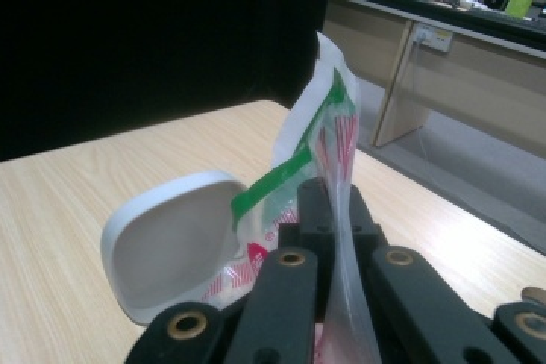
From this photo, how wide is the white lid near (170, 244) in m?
Roughly 0.063 m
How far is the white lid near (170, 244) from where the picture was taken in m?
Roughly 0.156 m
